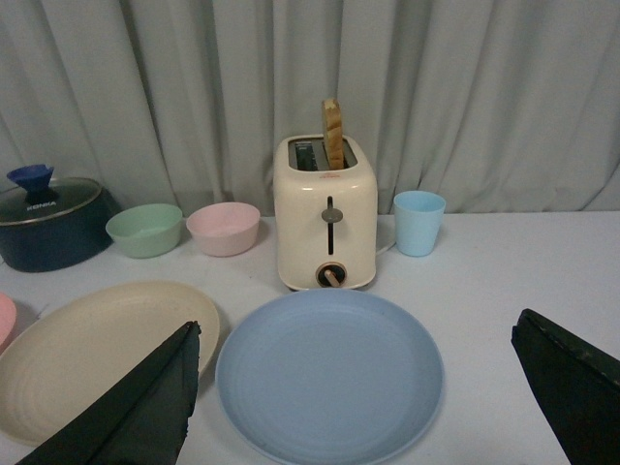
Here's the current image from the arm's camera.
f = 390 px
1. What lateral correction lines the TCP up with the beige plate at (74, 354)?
276 millimeters to the left
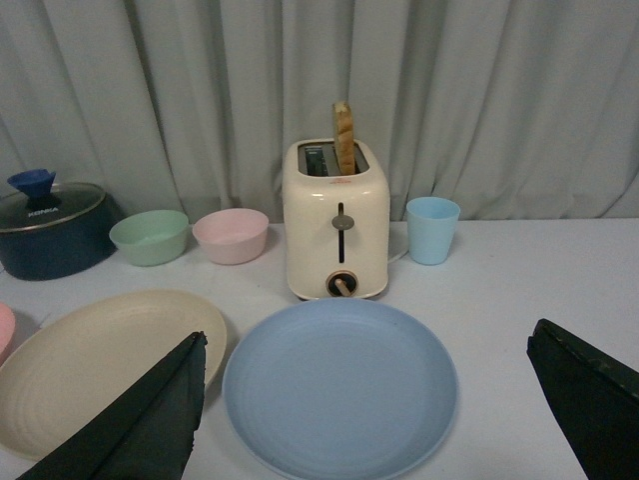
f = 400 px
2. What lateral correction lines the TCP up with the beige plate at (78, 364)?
274 millimeters to the left
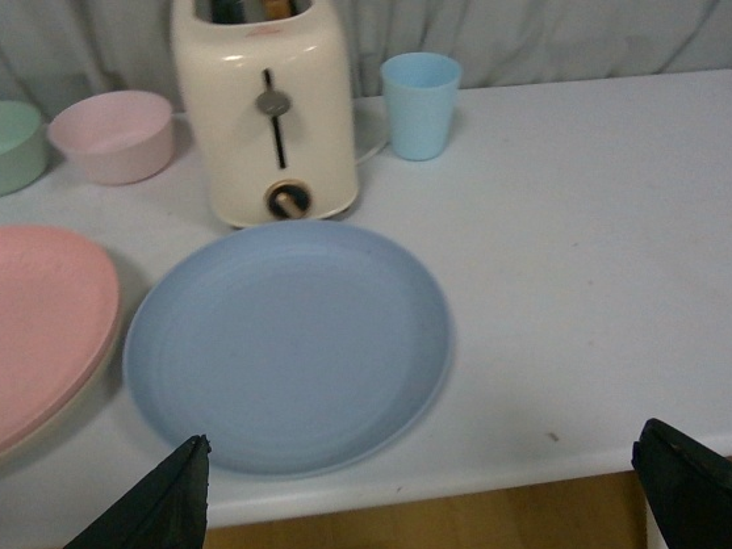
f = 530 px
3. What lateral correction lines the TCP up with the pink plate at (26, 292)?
277 millimeters to the left
